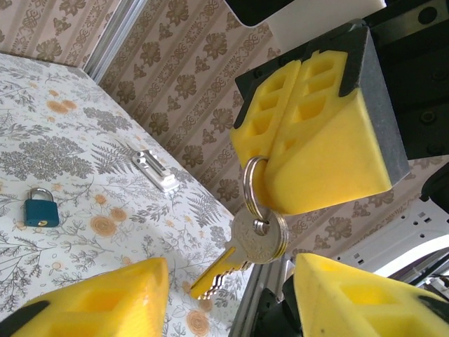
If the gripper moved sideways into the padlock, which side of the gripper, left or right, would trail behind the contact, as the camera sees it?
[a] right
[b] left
a
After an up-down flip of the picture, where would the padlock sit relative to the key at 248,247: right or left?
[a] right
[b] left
b
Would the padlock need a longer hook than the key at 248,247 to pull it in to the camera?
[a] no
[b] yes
b
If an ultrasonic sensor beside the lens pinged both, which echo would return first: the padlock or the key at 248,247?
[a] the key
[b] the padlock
a
